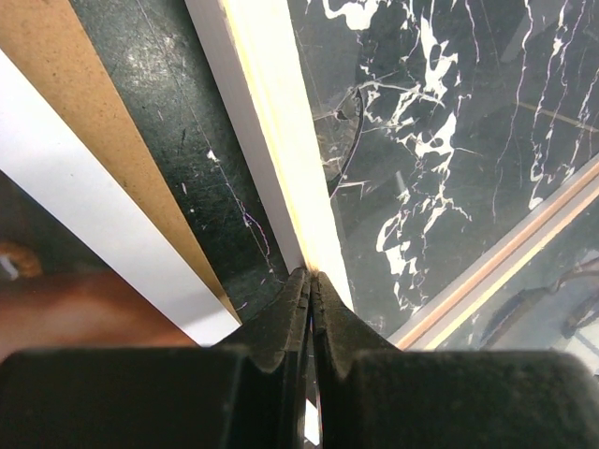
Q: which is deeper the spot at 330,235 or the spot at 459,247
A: the spot at 459,247
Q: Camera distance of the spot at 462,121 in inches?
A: 7.5 inches
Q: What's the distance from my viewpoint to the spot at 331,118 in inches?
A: 5.5 inches
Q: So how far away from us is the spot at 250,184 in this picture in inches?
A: 5.3 inches
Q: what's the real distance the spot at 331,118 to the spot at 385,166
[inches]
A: 1.7 inches
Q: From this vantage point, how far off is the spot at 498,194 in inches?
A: 10.2 inches
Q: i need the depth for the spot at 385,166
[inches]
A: 6.8 inches
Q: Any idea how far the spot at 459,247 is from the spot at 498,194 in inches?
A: 1.7 inches
